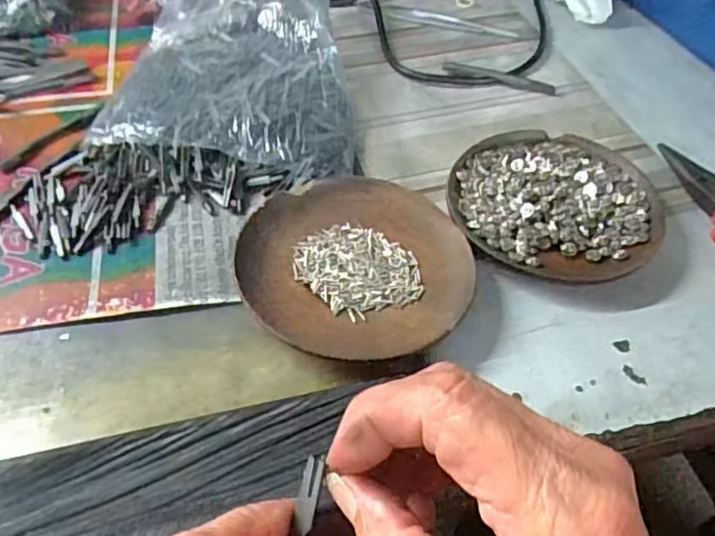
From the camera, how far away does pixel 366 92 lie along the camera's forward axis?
42.4cm

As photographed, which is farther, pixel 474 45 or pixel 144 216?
pixel 474 45

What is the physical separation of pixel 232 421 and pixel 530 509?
5.82 inches

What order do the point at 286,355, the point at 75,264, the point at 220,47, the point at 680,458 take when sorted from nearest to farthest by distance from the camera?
the point at 286,355
the point at 75,264
the point at 220,47
the point at 680,458

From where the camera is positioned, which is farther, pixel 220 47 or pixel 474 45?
pixel 474 45

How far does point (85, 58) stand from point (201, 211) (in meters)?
0.185

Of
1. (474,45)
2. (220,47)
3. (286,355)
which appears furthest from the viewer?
(474,45)

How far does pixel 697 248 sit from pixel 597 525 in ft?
0.840

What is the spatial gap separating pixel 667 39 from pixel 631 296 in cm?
28.0

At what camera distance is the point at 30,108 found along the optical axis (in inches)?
15.64

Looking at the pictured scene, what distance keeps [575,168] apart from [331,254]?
151mm

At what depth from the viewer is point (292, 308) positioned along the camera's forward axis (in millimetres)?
288

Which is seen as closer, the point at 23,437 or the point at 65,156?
the point at 23,437

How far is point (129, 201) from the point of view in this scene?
339 millimetres

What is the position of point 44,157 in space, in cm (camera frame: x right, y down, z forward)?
(-18.8, -6.6, 37.0)

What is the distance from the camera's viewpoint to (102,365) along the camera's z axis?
277 mm

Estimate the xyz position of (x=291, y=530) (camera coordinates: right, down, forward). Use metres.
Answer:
(-0.019, 0.077, 0.181)

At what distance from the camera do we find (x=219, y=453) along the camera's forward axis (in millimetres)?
243

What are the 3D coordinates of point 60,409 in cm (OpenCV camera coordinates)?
(-12.6, 6.0, 26.2)

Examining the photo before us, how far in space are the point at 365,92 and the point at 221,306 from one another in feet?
0.653

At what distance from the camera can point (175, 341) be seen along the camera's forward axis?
288 mm

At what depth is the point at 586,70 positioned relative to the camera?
0.452m

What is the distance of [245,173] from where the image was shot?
35.1 centimetres
